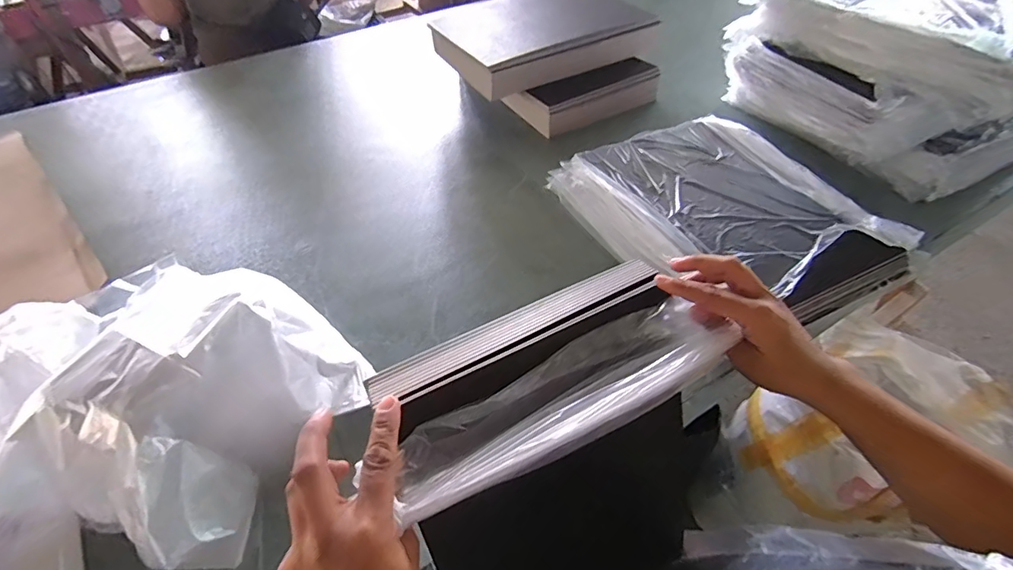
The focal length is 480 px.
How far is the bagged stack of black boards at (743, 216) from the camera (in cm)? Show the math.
Endpoints: (576, 153), (887, 260)
Actual size ≈ 45.8 cm
Apparent size = √((887 − 576)² + (260 − 153)²) = 329 px
Distance = focal length × actual size ÷ apparent size = 480 × 45.8 ÷ 329 = 66.8 cm
